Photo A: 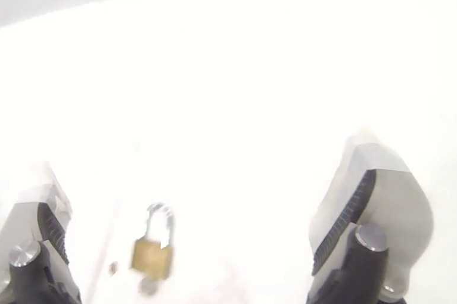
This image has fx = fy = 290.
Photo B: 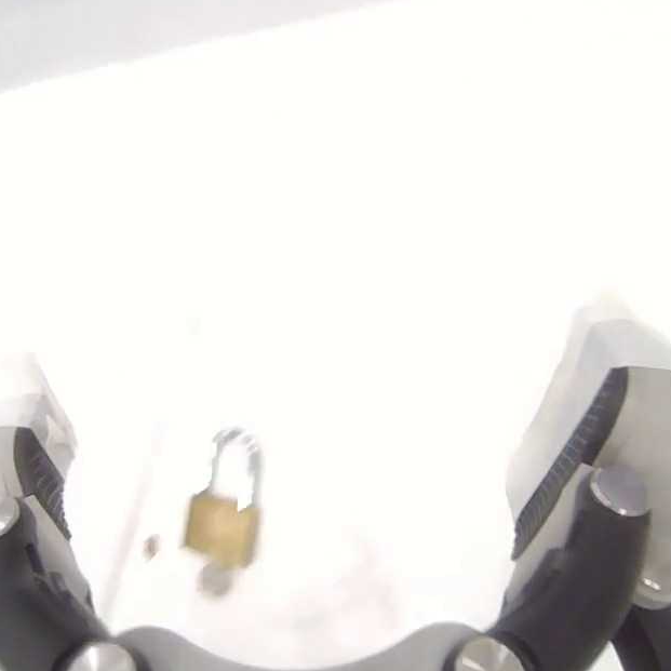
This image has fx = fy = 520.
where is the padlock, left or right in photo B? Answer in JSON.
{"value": "left"}
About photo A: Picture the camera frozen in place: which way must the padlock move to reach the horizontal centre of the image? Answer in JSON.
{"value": "right"}
